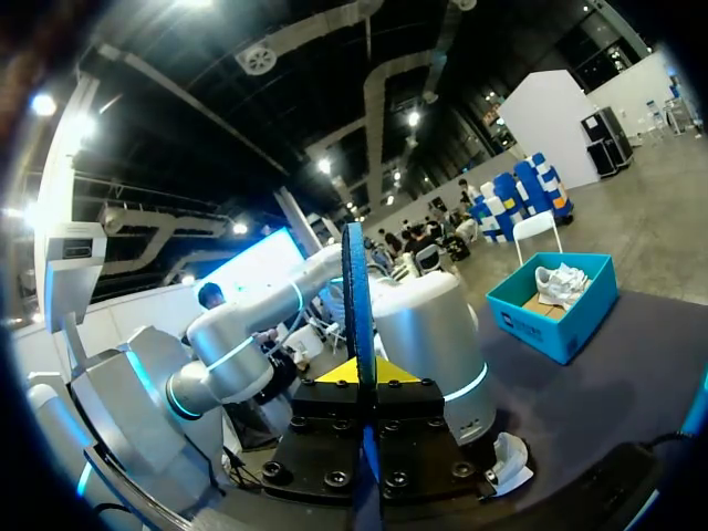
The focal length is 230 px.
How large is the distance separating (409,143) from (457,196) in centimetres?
231.4

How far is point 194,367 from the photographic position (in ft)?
1.18

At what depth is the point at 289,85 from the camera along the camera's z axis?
9.832ft

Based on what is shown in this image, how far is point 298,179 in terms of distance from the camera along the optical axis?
565.0 cm

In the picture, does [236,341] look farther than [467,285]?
No

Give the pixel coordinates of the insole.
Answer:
(356, 299)

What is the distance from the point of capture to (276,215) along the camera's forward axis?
6.00 m

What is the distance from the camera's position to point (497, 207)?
3811mm

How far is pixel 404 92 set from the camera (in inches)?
174.45

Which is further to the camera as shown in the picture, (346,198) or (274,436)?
(346,198)

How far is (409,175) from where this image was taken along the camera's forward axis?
6.81 metres

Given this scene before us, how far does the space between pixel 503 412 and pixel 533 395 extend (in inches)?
3.27

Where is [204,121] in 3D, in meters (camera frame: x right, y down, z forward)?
(-2.781, -2.541, 2.543)

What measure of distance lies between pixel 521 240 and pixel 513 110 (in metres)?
3.33

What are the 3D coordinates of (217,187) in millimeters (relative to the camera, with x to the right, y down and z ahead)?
(-3392, -1888, 4146)

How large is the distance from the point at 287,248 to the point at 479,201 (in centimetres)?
401.2

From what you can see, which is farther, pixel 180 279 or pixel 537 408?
pixel 180 279

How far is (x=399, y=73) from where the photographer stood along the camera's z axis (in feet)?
12.41
